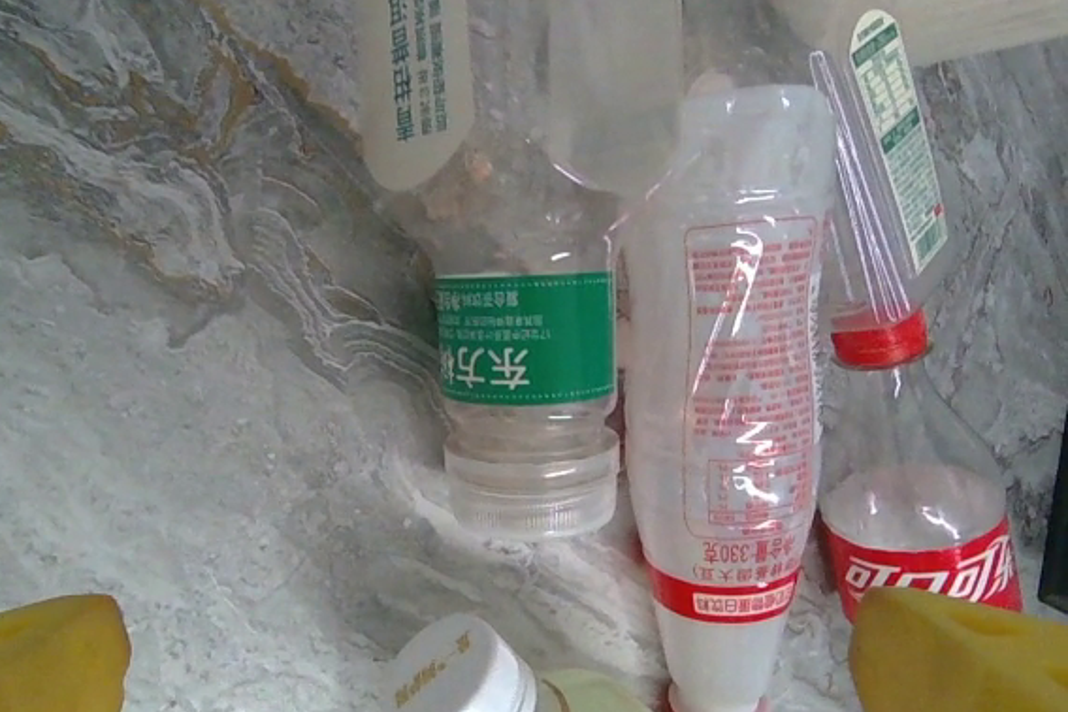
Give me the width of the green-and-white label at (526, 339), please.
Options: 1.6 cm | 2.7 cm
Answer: 2.7 cm
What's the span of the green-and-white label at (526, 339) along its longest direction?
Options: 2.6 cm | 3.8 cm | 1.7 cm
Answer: 3.8 cm
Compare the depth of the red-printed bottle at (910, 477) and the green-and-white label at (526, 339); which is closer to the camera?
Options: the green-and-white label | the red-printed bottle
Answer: the green-and-white label
